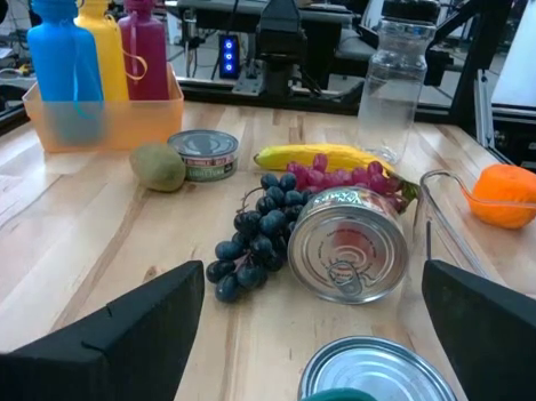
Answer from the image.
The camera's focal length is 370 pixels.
Which sideways error, left or right from the camera's view, does the banana have when the gripper is the reference?
Answer:
right
From the camera's view, which way, right or left, would the banana need to slide to meet the gripper?
Answer:
left
